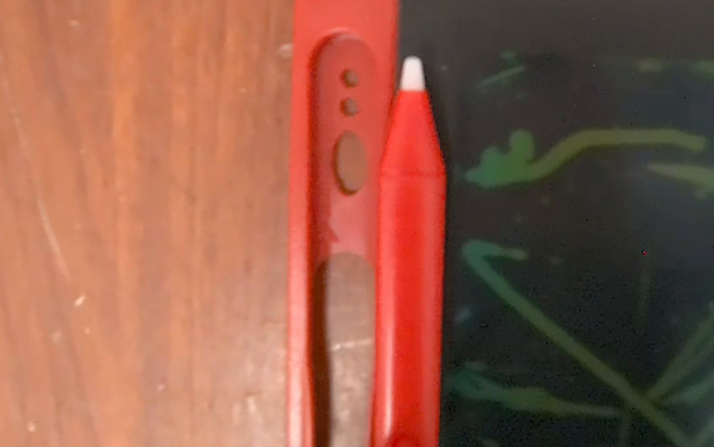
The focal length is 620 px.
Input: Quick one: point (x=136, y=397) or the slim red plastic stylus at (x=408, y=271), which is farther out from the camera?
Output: point (x=136, y=397)
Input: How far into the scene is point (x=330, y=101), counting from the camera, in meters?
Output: around 0.090 meters
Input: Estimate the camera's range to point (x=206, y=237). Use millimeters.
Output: around 103 millimeters
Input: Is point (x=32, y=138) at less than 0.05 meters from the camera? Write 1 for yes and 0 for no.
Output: 0
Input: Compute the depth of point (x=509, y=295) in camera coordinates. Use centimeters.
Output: around 8.8 centimeters
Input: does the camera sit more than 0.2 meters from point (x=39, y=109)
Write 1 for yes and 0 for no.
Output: 0
